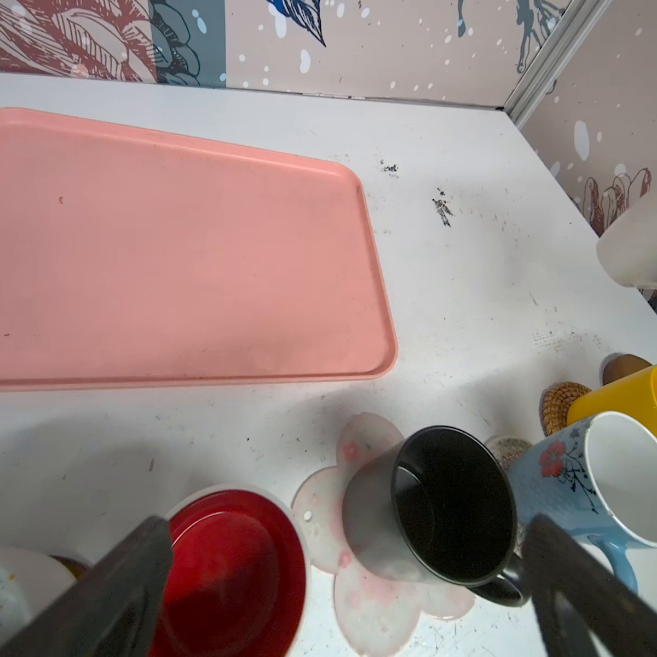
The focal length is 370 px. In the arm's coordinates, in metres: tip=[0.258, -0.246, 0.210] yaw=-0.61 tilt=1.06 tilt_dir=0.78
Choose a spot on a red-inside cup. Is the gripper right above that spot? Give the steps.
Red-inside cup: pixel (235, 592)
Where the gripper would land: (254, 560)
Offset right in the image ≈ -0.009 m
Offset up in the image ≈ -0.016 m
Image right, in the arm's axes = (cos(yaw), sin(yaw)) = (cos(-0.61), sin(-0.61)) = (0.820, -0.573)
Image up, in the arm's axes = (-sin(yaw), cos(yaw)) = (0.573, 0.820)
Move = offset right · image right + offset up · image up = -0.009 · (0.820, -0.573) + (-0.016) · (0.573, 0.820) = (-0.017, -0.008) m
New position = tip + move = (0.258, -0.246) + (-0.017, -0.008) = (0.241, -0.254) m
Distance to move = √((-0.017)² + (-0.008)²) = 0.019 m
Lined up (within 0.02 m)? 0.019 < 0.02, so yes
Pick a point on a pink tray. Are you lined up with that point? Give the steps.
Pink tray: pixel (118, 256)
Where the gripper would land: (254, 560)
Offset right in the image ≈ -0.143 m
Offset up in the image ≈ 0.215 m
Image right, in the arm's axes = (cos(yaw), sin(yaw)) = (cos(-0.61), sin(-0.61)) = (0.820, -0.573)
Image up, in the arm's axes = (-sin(yaw), cos(yaw)) = (0.573, 0.820)
Move = offset right · image right + offset up · image up = -0.143 · (0.820, -0.573) + 0.215 · (0.573, 0.820) = (0.006, 0.258) m
New position = tip + move = (0.258, -0.246) + (0.006, 0.258) = (0.264, 0.012) m
Distance to move = √(0.006² + 0.258²) = 0.258 m
Lined up (within 0.02 m)? 0.258 ≥ 0.02, so no
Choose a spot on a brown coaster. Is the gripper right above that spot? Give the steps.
Brown coaster: pixel (563, 393)
Where the gripper would land: (254, 560)
Offset right in the image ≈ 0.320 m
Offset up in the image ≈ 0.148 m
Image right, in the arm's axes = (cos(yaw), sin(yaw)) = (cos(-0.61), sin(-0.61)) = (0.820, -0.573)
Image up, in the arm's axes = (-sin(yaw), cos(yaw)) = (0.573, 0.820)
Move = offset right · image right + offset up · image up = 0.320 · (0.820, -0.573) + 0.148 · (0.573, 0.820) = (0.347, -0.062) m
New position = tip + move = (0.258, -0.246) + (0.347, -0.062) = (0.605, -0.308) m
Distance to move = √(0.347² + (-0.062)²) = 0.352 m
Lined up (within 0.02 m)? 0.352 ≥ 0.02, so no
